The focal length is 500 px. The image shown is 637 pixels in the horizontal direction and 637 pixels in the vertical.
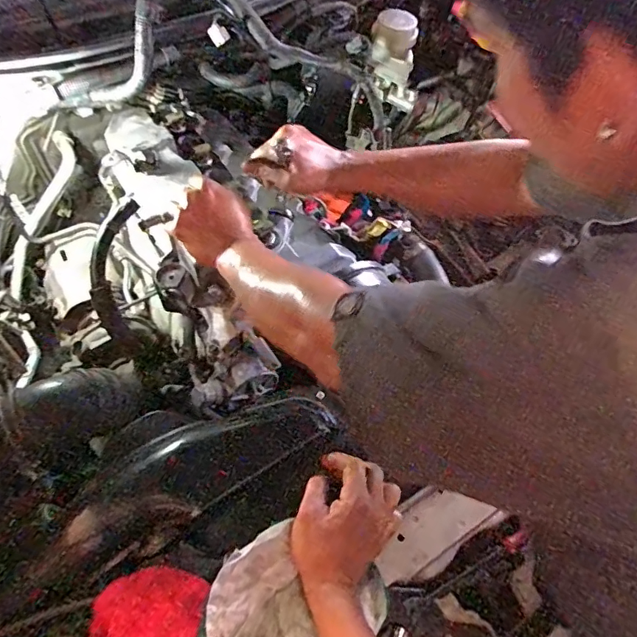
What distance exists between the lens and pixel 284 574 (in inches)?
19.60

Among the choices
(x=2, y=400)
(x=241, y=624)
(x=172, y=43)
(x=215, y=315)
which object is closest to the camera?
(x=241, y=624)

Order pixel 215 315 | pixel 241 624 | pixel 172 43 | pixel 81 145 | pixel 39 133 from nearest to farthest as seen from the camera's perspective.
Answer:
pixel 241 624 → pixel 215 315 → pixel 172 43 → pixel 39 133 → pixel 81 145

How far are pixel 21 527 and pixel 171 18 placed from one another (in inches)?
27.25

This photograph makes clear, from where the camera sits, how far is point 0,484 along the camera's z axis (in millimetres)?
516

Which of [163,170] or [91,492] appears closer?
[91,492]

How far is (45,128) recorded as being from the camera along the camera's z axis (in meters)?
0.858

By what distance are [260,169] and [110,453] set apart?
38.2 centimetres

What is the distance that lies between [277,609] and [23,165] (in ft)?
2.721

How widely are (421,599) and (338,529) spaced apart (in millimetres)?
149

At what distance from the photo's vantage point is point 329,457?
0.541 m

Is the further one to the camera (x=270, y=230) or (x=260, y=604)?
(x=270, y=230)

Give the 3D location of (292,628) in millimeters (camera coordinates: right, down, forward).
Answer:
(-25, 296, 491)

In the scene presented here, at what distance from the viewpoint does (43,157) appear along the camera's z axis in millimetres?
902

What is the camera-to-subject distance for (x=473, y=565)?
56.6 centimetres

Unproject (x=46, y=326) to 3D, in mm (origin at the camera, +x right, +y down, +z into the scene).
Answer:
(-649, 16, 1191)

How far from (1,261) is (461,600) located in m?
0.941

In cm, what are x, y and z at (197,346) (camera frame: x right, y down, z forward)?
(-17.6, 4.0, 72.6)

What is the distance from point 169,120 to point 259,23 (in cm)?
23.2

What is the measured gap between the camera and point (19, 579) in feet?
1.662

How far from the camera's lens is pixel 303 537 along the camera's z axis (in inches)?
19.17

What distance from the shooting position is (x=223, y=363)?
2.161 feet

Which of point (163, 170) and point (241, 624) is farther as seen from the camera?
point (163, 170)
